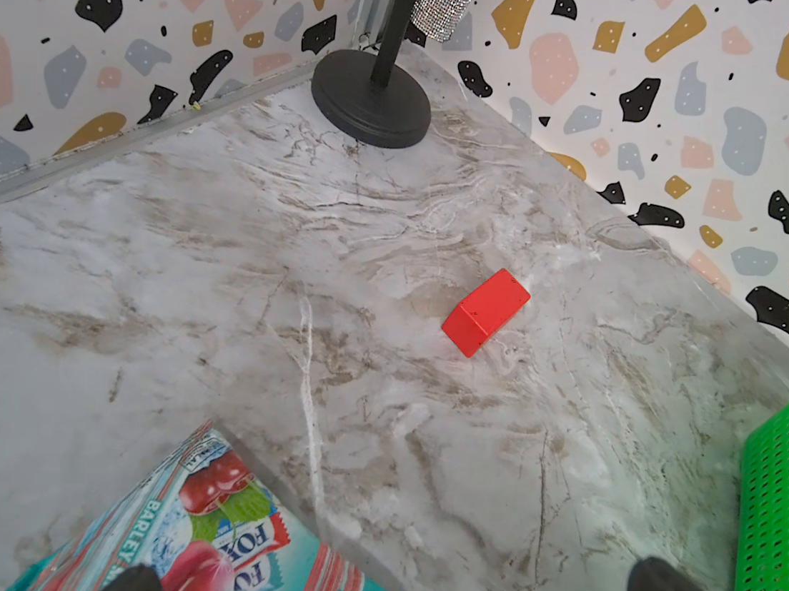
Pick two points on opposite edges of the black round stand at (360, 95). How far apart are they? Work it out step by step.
Actual span: about 10.6 cm
Endpoints: (313, 73), (428, 127)
Span in the image = sqrt((428 - 313)^2 + (127 - 73)^2) = 127 px
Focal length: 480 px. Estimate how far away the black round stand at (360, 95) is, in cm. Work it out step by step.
Depth = focal length * actual span / span in the image = 480 * 10.6 / 127 = 40.1 cm
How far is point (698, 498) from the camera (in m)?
0.329
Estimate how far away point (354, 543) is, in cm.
23.8
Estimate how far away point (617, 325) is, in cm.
39.7
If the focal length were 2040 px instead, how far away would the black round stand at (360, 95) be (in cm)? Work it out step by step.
Depth = focal length * actual span / span in the image = 2040 * 10.6 / 127 = 170.3 cm
